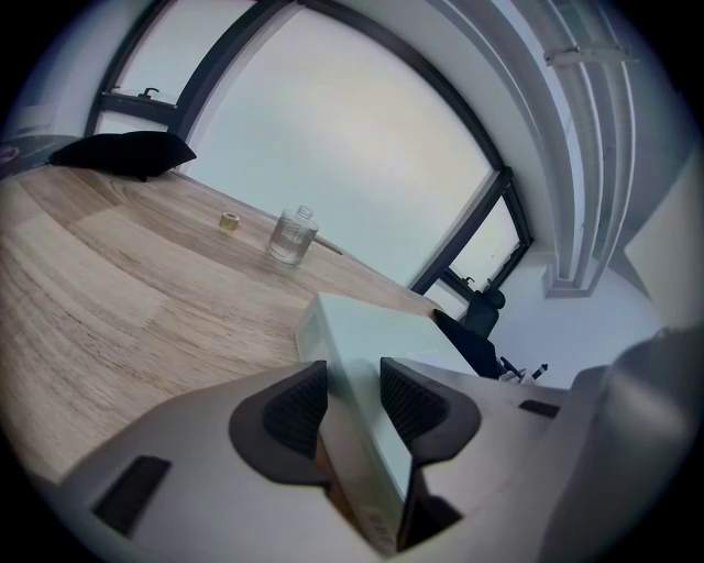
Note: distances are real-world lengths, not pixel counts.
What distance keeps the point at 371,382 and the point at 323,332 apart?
0.175ft

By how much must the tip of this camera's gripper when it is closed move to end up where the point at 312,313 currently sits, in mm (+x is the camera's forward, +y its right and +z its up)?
(37, -43, 24)

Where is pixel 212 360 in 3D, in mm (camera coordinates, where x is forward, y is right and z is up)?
(96, -104, -59)

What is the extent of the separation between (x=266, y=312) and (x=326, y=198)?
73.7 cm

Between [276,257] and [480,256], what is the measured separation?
1.407 m

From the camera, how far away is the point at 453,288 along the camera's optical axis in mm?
1182

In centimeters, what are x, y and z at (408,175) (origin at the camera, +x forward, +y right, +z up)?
(75.9, 29.7, 55.8)

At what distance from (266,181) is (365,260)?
66.7cm

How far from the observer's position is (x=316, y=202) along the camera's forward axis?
758mm

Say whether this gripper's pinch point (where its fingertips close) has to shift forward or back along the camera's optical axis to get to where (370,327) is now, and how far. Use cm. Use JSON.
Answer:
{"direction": "forward", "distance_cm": 4.0}

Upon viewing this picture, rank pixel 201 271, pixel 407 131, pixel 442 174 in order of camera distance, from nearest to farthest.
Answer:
pixel 201 271
pixel 407 131
pixel 442 174

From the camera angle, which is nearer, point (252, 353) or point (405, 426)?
point (405, 426)

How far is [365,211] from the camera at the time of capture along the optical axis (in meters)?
0.823

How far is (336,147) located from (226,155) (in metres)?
0.522

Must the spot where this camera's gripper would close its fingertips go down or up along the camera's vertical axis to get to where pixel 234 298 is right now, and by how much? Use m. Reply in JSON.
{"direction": "up", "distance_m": 0.036}

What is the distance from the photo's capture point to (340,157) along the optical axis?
0.667 m

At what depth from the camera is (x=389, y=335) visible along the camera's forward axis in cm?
15.6

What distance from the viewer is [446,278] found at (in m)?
1.110

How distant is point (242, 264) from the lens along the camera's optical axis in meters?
0.199

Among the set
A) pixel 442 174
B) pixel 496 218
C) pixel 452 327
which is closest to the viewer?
pixel 452 327

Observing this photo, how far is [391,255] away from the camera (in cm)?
99.2

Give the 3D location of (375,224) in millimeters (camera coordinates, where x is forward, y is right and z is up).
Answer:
(871, 129, 310)

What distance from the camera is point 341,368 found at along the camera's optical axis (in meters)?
0.116

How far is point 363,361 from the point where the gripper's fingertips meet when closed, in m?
0.015

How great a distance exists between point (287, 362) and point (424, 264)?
43.65 inches
